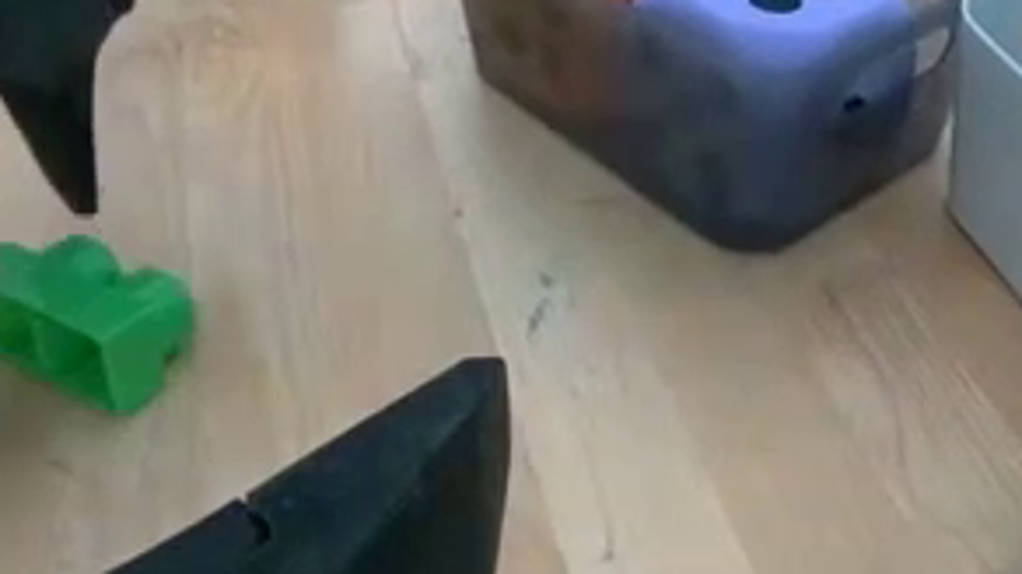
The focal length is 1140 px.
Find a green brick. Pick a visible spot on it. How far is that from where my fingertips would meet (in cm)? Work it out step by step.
Where the fingertips would meet: pixel (776, 399), depth ~ 10.9 cm
Green brick: pixel (89, 323), depth ~ 32.1 cm
Ahead = object depth - fingertip depth = 32.1 - 10.9 = 21.2 cm
Right of the fingertips ~ -17.5 cm
Down from the fingertips ~ 1.5 cm
Total distance = sqrt(ahead**2 + right**2 + down**2) = sqrt(21.2**2 + (-17.5)**2 + 1.5**2) = 27.5 cm
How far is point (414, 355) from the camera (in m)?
0.361
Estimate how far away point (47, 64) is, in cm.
30.5
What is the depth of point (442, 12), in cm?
52.9
